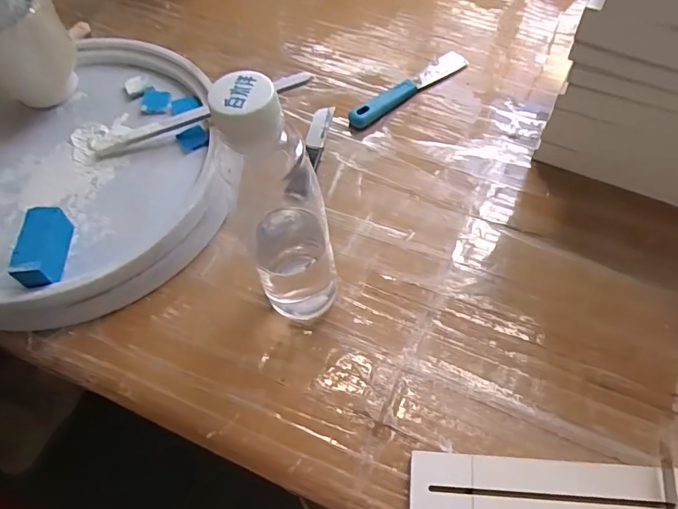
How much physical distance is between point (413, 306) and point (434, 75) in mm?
262

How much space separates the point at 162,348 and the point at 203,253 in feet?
0.284

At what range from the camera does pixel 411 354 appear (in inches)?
13.92

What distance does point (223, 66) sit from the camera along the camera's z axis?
0.534 meters

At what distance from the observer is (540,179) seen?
432 mm

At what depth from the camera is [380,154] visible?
1.515ft

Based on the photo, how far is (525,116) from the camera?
0.473 meters

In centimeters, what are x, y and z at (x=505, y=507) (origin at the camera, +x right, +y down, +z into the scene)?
(10.4, 15.8, 28.1)

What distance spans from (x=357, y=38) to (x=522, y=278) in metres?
0.334

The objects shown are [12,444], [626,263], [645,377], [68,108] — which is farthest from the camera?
[12,444]

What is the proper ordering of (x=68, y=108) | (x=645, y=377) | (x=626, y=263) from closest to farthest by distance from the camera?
(x=645, y=377)
(x=626, y=263)
(x=68, y=108)

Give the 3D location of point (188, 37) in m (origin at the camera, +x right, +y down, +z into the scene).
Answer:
(-0.162, -0.233, 0.572)

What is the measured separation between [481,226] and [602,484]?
0.217m

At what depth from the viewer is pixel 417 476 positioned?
0.970ft

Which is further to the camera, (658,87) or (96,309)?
(96,309)

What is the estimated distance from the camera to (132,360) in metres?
0.363

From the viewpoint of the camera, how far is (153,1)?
618 mm

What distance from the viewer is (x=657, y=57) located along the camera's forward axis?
1.082 ft

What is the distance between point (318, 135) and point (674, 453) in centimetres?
38.7

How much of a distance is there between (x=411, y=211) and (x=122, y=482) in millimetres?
1145

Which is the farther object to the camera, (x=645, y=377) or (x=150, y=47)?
(x=150, y=47)

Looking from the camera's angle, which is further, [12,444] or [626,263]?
[12,444]

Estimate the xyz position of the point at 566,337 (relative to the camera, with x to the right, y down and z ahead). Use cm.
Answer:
(17.4, 6.4, 35.4)
